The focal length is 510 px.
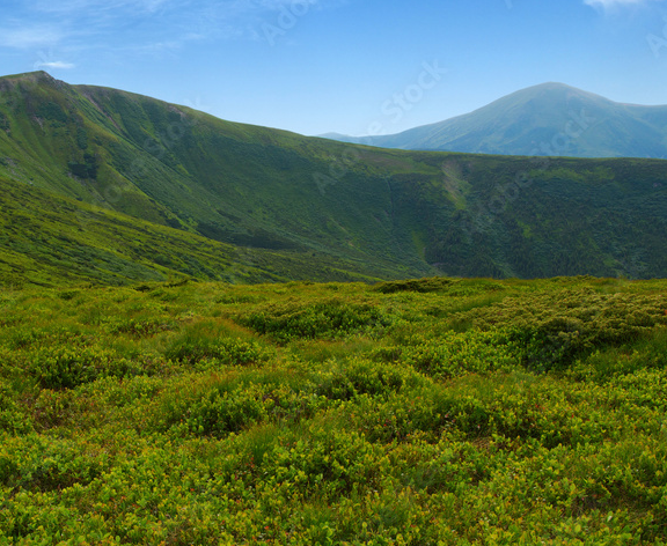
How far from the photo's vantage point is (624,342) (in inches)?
541

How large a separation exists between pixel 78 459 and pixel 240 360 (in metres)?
6.19

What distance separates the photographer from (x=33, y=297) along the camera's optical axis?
23543 mm

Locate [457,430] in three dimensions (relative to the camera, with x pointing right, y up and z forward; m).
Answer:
(1.96, -2.66, 9.17)

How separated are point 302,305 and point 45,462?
464 inches

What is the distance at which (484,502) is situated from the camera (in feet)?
22.5

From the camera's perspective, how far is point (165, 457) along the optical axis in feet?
25.3

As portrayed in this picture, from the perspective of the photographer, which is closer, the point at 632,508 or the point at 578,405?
the point at 632,508

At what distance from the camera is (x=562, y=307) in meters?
16.8

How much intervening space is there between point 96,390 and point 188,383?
2091 mm

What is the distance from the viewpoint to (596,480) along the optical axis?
7.58 m

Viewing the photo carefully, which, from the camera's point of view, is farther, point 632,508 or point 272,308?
point 272,308

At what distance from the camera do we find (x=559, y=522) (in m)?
6.55

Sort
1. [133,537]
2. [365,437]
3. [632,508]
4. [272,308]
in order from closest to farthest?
[133,537] < [632,508] < [365,437] < [272,308]

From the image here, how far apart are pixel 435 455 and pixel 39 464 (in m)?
6.04

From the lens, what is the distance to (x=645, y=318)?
47.4 feet

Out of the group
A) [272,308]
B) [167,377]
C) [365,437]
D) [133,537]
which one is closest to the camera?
[133,537]

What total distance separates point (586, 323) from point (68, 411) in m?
12.5

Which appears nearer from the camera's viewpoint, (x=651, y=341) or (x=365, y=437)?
(x=365, y=437)

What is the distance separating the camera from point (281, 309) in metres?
18.3

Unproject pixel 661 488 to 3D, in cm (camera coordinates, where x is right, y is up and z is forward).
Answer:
(390, -264, 716)

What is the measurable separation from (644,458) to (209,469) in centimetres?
600

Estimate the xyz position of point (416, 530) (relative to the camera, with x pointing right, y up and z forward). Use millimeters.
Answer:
(844, -2907, 6103)
